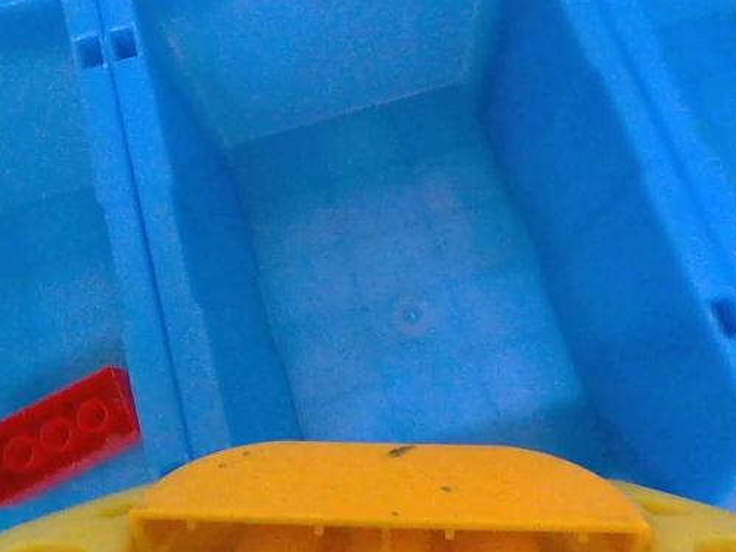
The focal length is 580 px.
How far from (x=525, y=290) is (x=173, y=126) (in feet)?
0.542

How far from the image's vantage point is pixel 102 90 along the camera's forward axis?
0.180 meters

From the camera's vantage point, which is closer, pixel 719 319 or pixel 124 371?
pixel 719 319

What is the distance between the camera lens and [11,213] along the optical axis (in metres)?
0.283

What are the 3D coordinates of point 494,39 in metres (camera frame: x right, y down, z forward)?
(0.054, -0.100, 0.245)

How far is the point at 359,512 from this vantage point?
2.55 inches

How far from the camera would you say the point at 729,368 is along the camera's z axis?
5.92 inches

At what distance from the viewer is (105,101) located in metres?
0.179

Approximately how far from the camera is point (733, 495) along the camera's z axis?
0.169 metres

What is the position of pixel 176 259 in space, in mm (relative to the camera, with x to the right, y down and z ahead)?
(-53, -5, 162)

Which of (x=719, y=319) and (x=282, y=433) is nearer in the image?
(x=719, y=319)

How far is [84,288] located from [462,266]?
179mm

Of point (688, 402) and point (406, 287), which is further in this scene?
point (406, 287)

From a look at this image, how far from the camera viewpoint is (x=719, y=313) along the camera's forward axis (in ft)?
0.513

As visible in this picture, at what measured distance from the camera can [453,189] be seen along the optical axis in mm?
283

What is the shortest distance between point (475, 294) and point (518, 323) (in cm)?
2.4

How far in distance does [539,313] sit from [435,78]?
0.125 meters
